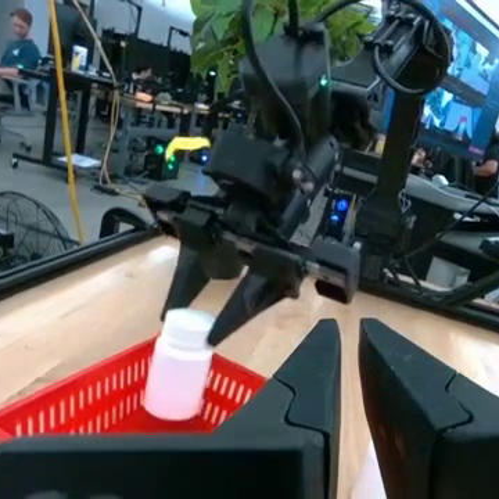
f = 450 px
is the bottle at pixel <179, 363> over 0.7 inches wide
Return JSON. -> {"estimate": true}
How long is the bottle at pixel <179, 363> in reality, in inches? Roughly is fine. Return JSON. -> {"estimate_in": 3}
Of the table at pixel <51, 322> and the bottle at pixel <179, 363>, which sits deeper in the scene? Return JSON. -> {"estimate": "table"}
